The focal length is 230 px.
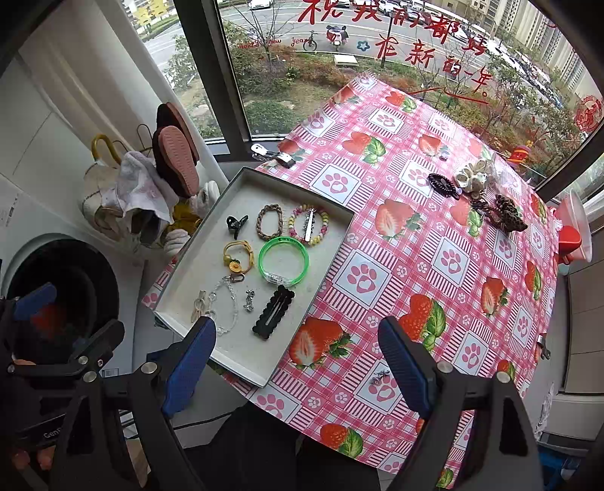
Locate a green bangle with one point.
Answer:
[284, 260]

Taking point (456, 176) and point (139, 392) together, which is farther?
point (456, 176)

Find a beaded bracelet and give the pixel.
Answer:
(308,224)

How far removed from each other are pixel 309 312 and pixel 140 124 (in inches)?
29.61

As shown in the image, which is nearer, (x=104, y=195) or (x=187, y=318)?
(x=187, y=318)

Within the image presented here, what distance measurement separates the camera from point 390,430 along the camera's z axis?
275 mm

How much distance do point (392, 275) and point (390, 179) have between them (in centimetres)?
19.0

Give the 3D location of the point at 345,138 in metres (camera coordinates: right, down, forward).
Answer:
(0.105, -0.251, 0.438)

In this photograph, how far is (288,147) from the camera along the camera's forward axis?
437 millimetres

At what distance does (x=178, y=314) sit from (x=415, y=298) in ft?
1.283

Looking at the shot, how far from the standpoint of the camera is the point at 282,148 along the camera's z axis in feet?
1.420

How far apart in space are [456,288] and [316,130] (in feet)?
1.395

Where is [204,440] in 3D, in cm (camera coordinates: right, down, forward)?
(-40.1, 80.4, 72.7)

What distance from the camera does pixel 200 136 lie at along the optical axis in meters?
0.659

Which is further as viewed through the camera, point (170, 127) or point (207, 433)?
point (207, 433)

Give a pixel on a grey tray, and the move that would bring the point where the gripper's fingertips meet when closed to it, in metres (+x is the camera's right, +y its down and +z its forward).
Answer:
[188, 272], offset (-0.182, -0.012, 0.234)

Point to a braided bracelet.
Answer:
(269, 221)

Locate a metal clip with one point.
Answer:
(271, 155)

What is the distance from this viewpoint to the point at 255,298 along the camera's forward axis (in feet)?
1.136

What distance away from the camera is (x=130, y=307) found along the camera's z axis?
33.02 inches

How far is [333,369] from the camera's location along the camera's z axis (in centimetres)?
31.5

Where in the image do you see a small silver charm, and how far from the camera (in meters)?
(379, 375), 0.306 meters

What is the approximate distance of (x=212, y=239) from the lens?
379 mm
